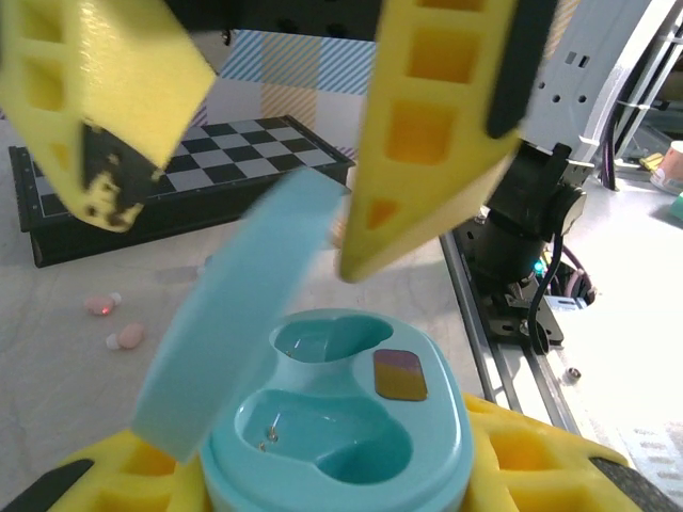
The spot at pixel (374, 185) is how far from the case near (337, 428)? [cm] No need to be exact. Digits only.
4
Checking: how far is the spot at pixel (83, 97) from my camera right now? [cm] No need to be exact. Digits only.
8
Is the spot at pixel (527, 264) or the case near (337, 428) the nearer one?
case near (337, 428)
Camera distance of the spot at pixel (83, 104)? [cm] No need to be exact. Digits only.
8
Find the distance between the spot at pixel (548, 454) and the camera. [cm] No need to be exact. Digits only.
7
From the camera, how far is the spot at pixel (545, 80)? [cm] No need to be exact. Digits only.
33
